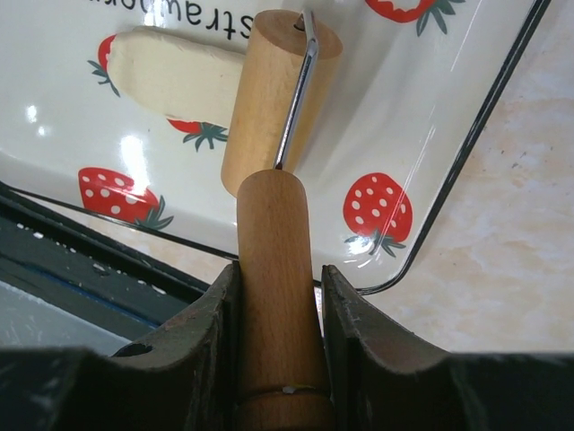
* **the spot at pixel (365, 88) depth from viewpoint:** 0.200 m
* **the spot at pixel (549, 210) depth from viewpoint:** 0.218 m
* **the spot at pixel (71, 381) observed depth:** 0.033 m
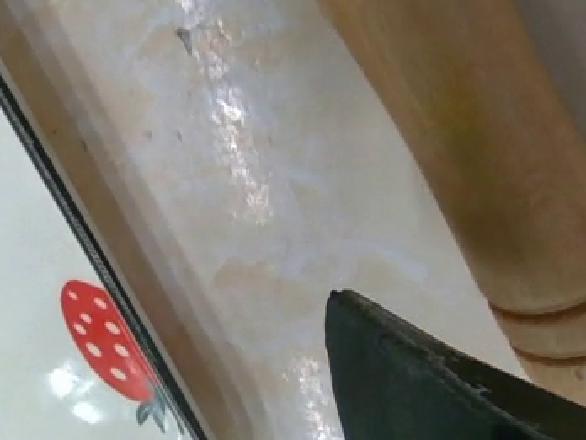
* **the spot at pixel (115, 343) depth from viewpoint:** 0.247 m
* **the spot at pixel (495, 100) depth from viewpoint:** 0.131 m
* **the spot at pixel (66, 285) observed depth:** 0.244 m
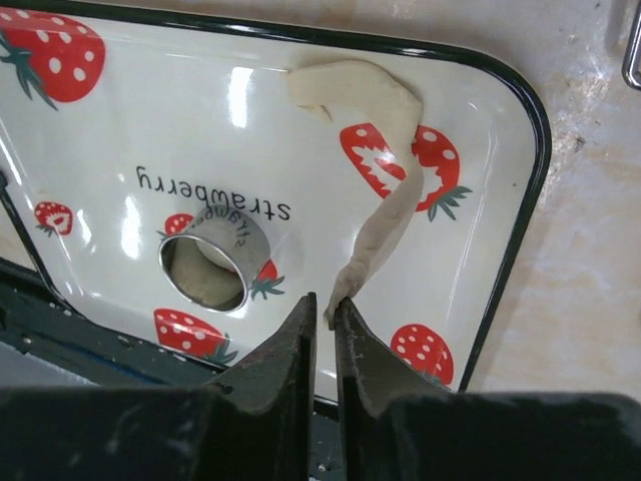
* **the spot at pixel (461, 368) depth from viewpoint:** 0.278 m
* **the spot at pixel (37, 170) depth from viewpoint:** 0.316 m
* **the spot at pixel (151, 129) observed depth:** 0.256 m
